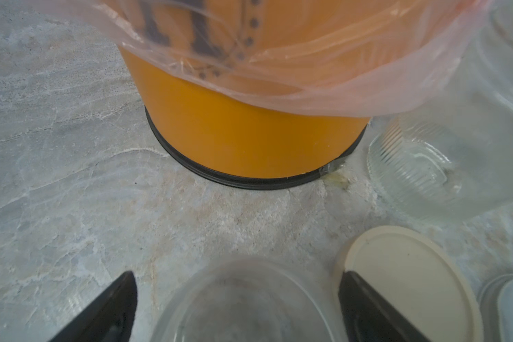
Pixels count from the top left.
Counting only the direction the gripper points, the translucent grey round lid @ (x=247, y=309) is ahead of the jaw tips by three centimetres.
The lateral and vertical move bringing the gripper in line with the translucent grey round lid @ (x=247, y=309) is zero centimetres right and seven centimetres down.
